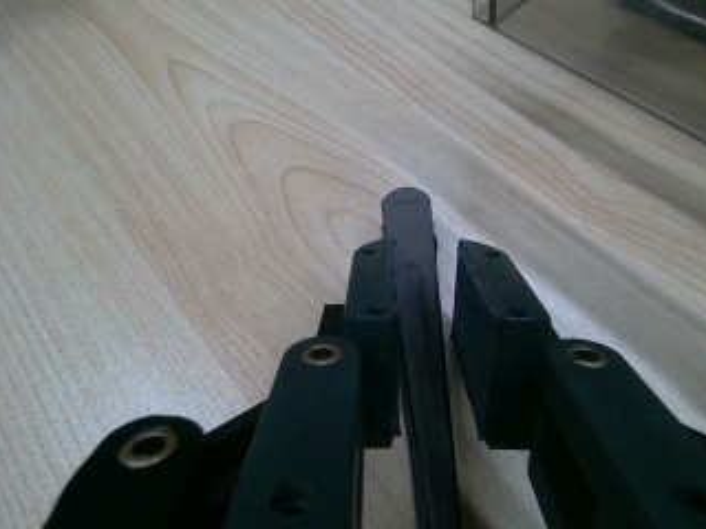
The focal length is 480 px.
**What's the z-distance of the thin dark strip at (x=407, y=214) from the camera?
A: 227 mm B: 112 mm C: 459 mm**
B: 112 mm

**What's the z-distance of point (x=687, y=58) from the camera?
A: 145 mm B: 81 mm**
A: 145 mm

**What's the z-distance of point (x=124, y=128) from the camera?
A: 165 mm B: 307 mm C: 572 mm**
A: 165 mm

**What's the z-distance of the box lid at (x=680, y=76) from the camera?
A: 142 mm B: 273 mm**
A: 142 mm

